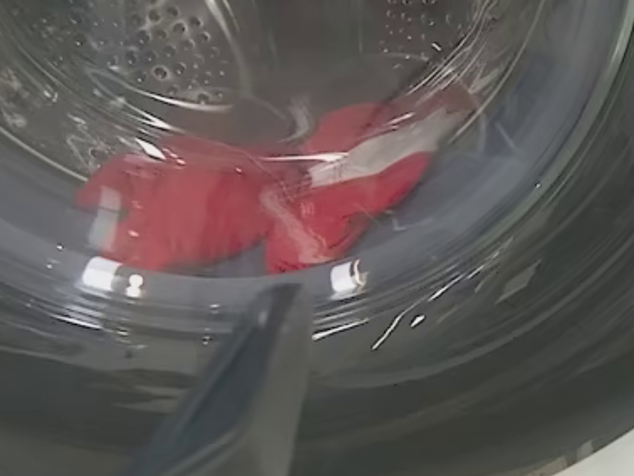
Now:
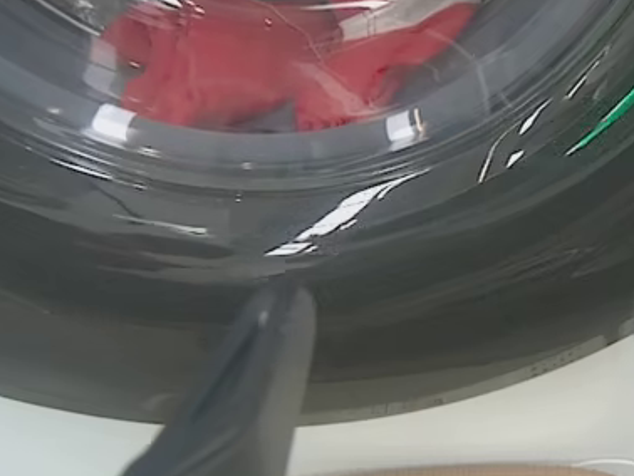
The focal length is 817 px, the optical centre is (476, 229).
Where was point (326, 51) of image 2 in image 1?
[296, 198]
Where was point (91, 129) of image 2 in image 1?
[81, 281]
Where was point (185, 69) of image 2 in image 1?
[165, 216]
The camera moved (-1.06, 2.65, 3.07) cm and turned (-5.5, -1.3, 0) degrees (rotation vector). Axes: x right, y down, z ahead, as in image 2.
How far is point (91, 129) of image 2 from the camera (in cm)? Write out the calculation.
Same point in image 1: (81, 281)
Lens distortion: small
Corrected for the turn = (81, 281) rotated by (5.5, 1.3, 0) degrees = (104, 202)
Parallax in y = 202 - 129 = 73 px
Pixels from centre = 202 - 229 = -27 px
Depth = (focal length · move down - pixels from centre · move ahead) / parallax = (817 · 2.65 - (-27) · 3.07) / 73 = (2165.05 - (-82.89)) / 73 = 2247.94 / 73 = 30.8 cm
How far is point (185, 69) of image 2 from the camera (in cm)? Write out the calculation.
Same point in image 1: (165, 216)
Lens distortion: small
Corrected for the turn = (165, 216) rotated by (5.5, 1.3, 0) degrees = (184, 138)
Parallax in y = 138 - 69 = 69 px
Pixels from centre = 138 - 229 = -91 px
Depth = (focal length · move down - pixels from centre · move ahead) / parallax = (817 · 2.65 - (-91) · 3.07) / 69 = (2165.05 - (-279.37)) / 69 = 2444.42 / 69 = 35.4 cm
